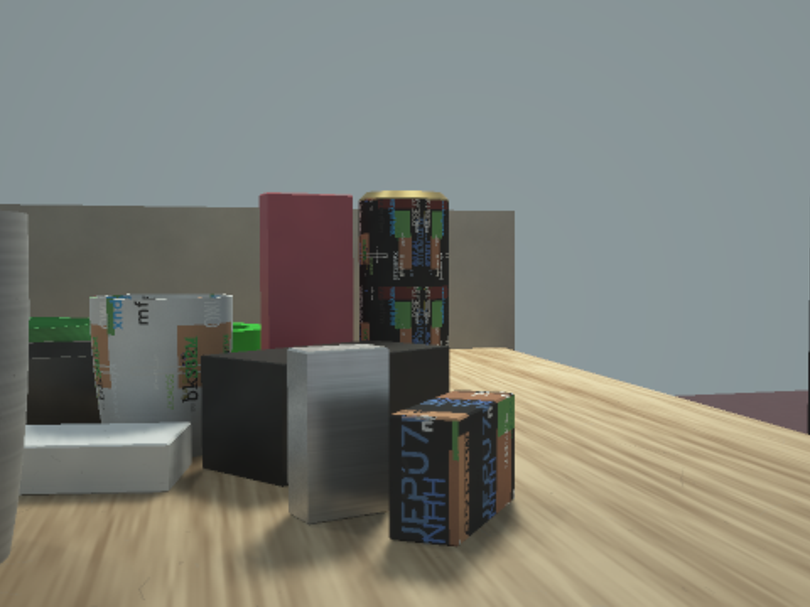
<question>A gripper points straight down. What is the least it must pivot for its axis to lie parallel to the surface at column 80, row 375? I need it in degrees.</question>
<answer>~6 deg.</answer>
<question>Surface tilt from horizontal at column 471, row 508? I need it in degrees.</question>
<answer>~90 deg.</answer>
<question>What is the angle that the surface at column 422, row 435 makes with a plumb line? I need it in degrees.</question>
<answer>~0 deg.</answer>
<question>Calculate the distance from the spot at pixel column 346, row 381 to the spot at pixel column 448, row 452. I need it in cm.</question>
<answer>~5.3 cm.</answer>
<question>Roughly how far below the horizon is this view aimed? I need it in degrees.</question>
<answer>~3 deg.</answer>
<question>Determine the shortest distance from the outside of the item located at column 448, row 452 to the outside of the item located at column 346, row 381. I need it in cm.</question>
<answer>~1.4 cm.</answer>
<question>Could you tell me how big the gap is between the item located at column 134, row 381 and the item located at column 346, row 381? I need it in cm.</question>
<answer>~11.4 cm.</answer>
